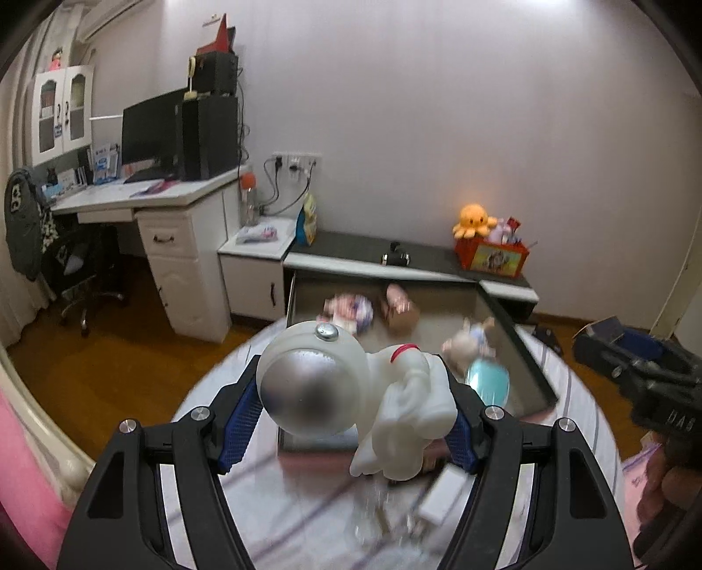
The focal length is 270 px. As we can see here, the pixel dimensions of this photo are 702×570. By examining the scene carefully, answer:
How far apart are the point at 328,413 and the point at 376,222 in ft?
4.307

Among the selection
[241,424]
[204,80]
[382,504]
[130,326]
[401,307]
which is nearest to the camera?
[241,424]

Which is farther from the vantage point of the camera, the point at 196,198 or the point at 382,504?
the point at 196,198

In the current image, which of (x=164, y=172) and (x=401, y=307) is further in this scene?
(x=164, y=172)

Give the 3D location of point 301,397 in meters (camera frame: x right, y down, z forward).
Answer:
(-0.014, 0.036, 0.083)

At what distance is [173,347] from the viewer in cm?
113.8

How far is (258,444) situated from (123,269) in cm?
218.0

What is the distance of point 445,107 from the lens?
0.967 m

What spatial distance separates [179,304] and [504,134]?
5.713 ft

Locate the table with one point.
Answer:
(272, 518)

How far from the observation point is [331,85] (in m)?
0.972

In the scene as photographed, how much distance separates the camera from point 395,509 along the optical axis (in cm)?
17.1

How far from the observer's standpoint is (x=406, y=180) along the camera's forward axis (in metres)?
1.195

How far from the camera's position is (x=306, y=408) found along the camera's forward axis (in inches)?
3.30

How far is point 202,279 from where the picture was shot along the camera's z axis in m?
0.990

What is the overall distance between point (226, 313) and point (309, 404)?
1294mm

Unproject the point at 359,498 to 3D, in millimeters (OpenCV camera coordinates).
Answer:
(13, 180, 181)

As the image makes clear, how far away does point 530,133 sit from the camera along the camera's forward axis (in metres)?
0.941
